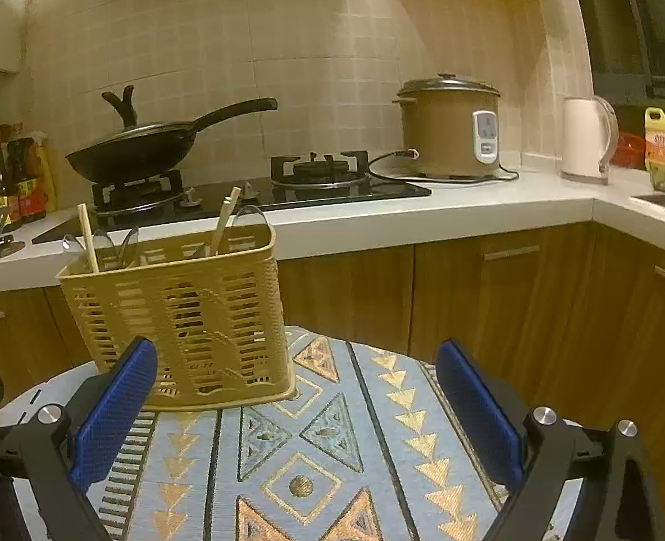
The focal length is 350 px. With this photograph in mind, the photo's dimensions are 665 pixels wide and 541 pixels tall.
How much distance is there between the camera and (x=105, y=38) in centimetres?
69.3

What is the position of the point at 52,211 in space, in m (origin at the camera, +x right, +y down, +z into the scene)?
(-0.860, -0.172, 0.801)

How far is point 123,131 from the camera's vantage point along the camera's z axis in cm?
50.9

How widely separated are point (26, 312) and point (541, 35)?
5.194 feet

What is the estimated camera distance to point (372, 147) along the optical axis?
1.01 metres

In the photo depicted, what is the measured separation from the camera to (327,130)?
964mm

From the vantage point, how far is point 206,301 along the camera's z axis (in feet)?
0.79

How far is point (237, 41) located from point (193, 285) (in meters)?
0.90

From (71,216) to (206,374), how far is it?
0.72 meters

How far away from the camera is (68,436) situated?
2.26 inches

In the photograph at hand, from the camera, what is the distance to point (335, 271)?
1.633 ft

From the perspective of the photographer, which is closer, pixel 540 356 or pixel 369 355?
pixel 369 355

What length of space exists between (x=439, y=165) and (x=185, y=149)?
567mm

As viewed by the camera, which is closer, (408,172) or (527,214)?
(527,214)

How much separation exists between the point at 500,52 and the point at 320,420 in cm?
132.5

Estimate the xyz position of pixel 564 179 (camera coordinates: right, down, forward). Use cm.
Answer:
(65.5, -23.8, 78.2)

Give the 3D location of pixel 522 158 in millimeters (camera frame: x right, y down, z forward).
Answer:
(739, -409, 1134)

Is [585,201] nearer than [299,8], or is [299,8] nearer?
[585,201]

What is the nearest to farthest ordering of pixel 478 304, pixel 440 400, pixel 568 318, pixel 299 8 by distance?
1. pixel 440 400
2. pixel 478 304
3. pixel 568 318
4. pixel 299 8

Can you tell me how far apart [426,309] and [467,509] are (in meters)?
0.40

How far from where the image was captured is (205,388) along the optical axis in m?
0.27

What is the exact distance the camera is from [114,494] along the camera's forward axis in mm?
182

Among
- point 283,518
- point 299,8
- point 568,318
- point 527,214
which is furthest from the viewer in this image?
point 299,8
